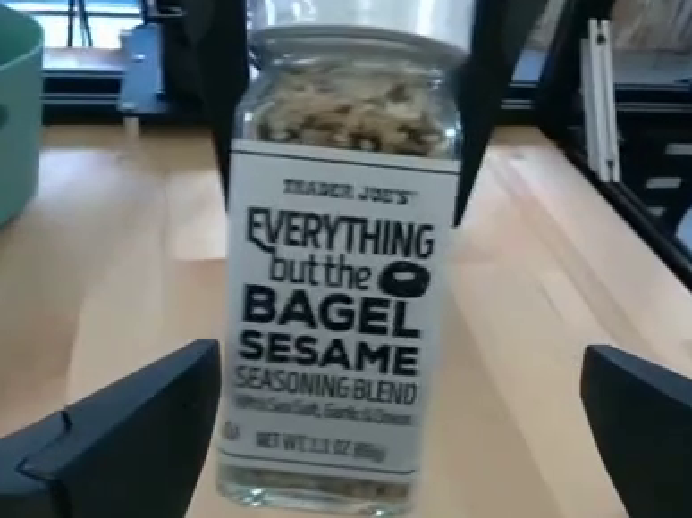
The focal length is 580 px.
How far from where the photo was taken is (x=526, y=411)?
1.062ft

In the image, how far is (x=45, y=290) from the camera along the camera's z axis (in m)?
0.352

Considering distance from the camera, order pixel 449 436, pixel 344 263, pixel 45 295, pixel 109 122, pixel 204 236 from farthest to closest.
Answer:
pixel 109 122, pixel 204 236, pixel 45 295, pixel 449 436, pixel 344 263

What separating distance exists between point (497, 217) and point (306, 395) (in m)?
0.382

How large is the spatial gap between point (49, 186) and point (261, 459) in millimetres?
385

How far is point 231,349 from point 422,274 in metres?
0.041

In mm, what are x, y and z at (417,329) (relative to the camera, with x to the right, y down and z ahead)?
(14, 14, 117)

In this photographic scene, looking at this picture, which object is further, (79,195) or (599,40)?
(599,40)

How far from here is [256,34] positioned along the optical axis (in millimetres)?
112

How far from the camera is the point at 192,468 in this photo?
0.093 m

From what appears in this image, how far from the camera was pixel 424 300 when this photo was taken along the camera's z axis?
0.116 meters

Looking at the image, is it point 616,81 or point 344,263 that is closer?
point 344,263

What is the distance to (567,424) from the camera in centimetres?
32.1

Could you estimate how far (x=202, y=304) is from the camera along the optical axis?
35.8cm

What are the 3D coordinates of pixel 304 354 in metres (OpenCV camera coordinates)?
(-0.008, 0.019, 0.117)

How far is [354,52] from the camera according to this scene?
10.8 centimetres

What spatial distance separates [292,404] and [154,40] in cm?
57.5

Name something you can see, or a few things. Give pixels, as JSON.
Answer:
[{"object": "clear seasoning jar", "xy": [331, 279]}]
